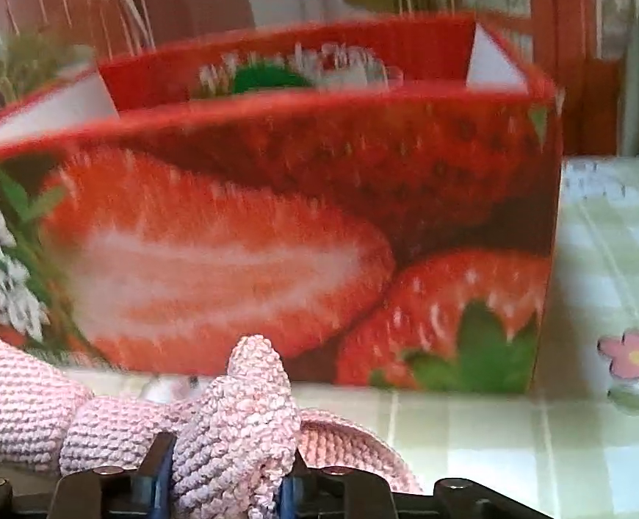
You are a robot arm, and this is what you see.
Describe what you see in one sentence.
My gripper is holding a pink crocheted item in front of an open red box printed with strawberries, on a table with a pale green and white checked cloth.
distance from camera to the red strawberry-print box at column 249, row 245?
211mm.
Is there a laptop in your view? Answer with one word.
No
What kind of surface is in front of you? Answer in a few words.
A table with a checked, flower-patterned cloth
